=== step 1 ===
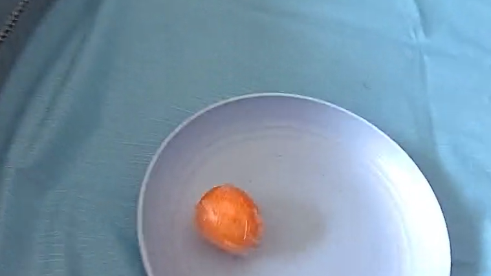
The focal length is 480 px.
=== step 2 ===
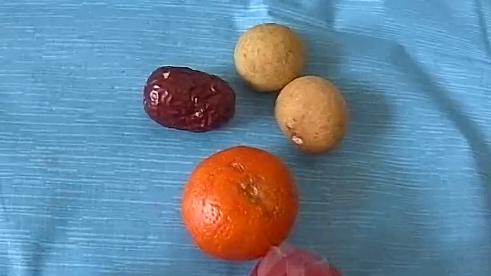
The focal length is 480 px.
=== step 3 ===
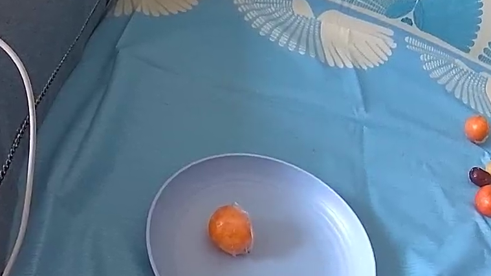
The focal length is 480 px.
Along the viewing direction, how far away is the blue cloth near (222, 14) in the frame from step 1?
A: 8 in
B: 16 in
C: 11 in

B: 16 in

